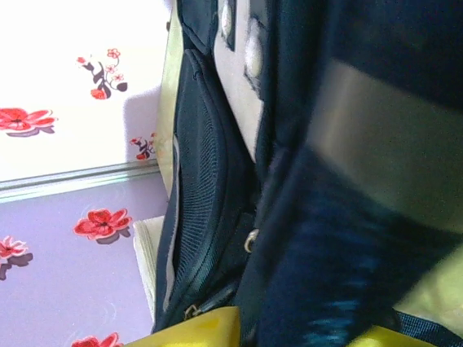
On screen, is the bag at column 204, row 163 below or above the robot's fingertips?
The bag at column 204, row 163 appears above the robot's fingertips in the image.
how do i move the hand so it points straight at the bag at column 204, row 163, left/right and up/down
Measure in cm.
The sideways and vertical offset from the gripper's axis to the bag at column 204, row 163 is 3.8 cm left and 0.9 cm up.
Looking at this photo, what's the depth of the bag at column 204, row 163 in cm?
The depth of the bag at column 204, row 163 is 19.4 cm.
